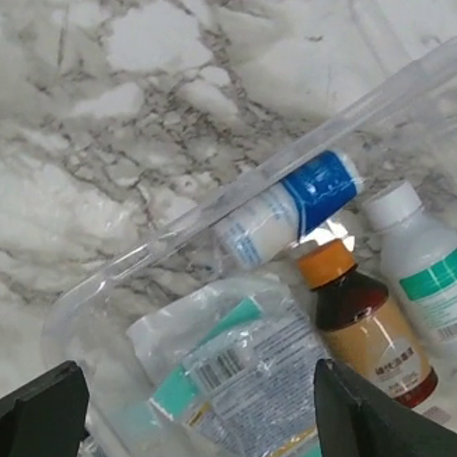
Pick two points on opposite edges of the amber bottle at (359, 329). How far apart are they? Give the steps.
Actual size ≈ 4.4 cm
Edge pixels: (329, 348), (399, 306)
Apparent size = √((399 − 329)² + (348 − 306)²) = 82 px
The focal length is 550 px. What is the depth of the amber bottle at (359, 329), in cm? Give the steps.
Depth = focal length × actual size / apparent size = 550 × 4.4 / 82 = 29.5 cm
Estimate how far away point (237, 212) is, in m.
0.292
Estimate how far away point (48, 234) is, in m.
0.309
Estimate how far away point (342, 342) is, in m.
0.294
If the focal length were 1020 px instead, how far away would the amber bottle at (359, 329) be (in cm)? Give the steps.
Depth = focal length × actual size / apparent size = 1020 × 4.4 / 82 = 54.7 cm
